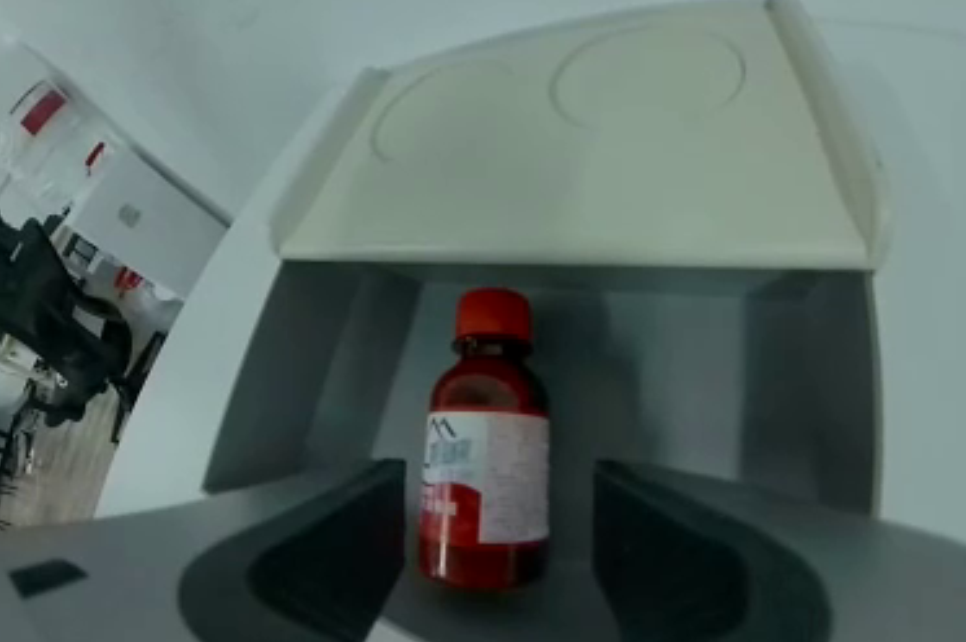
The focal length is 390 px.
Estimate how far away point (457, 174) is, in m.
0.15
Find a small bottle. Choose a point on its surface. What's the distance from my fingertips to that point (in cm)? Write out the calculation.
Where the fingertips would meet: pixel (474, 460), depth: about 10.7 cm
Small bottle: pixel (483, 524), depth: about 10.7 cm
Ahead = object depth - fingertip depth = 10.7 - 10.7 = 0.0 cm
Right of the fingertips: about 0.2 cm
Down from the fingertips: about 2.2 cm
Total distance = sqrt(ahead^2 + right^2 + down^2) = sqrt(0.0^2 + 0.2^2 + 2.2^2) = 2.2 cm
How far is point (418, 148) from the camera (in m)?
0.17
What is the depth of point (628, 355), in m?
0.15
